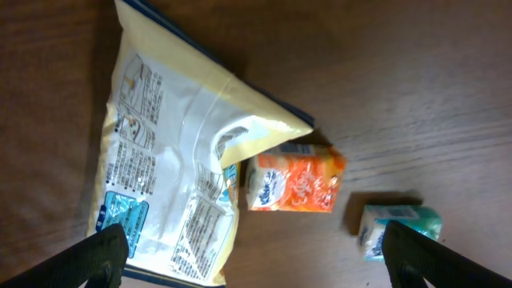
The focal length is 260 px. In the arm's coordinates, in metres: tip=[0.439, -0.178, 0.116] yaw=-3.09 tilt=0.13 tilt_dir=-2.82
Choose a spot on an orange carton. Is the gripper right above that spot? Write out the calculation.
Orange carton: pixel (296, 171)
Where the gripper would land: (240, 147)
Gap right in the image ≈ 0.043 m
Gap up in the image ≈ -0.031 m
Image right, in the arm's axes = (cos(yaw), sin(yaw)) = (cos(-3.09), sin(-3.09)) = (-0.999, -0.052)
Image up, in the arm's axes = (-sin(yaw), cos(yaw)) = (0.052, -0.999)
Move = gap right × image right + gap up × image up = 0.043 × (-0.999, -0.052) + (-0.031) × (0.052, -0.999) = (-0.045, 0.029) m
Goal = tip + move = (0.439, -0.178) + (-0.045, 0.029) = (0.394, -0.149) m
Length of the move = √((-0.045)² + 0.029²) = 0.054 m
Lined up (within 0.02 m)? 0.054 ≥ 0.02, so no
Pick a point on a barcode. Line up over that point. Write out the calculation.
Barcode: pixel (237, 131)
Where the gripper would land: (240, 147)
Gap right in the image ≈ -0.002 m
Gap up in the image ≈ 0.014 m
Image right, in the arm's axes = (cos(yaw), sin(yaw)) = (cos(-3.09), sin(-3.09)) = (-0.999, -0.052)
Image up, in the arm's axes = (-sin(yaw), cos(yaw)) = (0.052, -0.999)
Move = gap right × image right + gap up × image up = -0.002 × (-0.999, -0.052) + 0.014 × (0.052, -0.999) = (0.003, -0.014) m
Goal = tip + move = (0.439, -0.178) + (0.003, -0.014) = (0.442, -0.192) m
Length of the move = √(0.003² + (-0.014)²) = 0.014 m
Lined up before moving (within 0.02 m)? 0.014 < 0.02, so yes
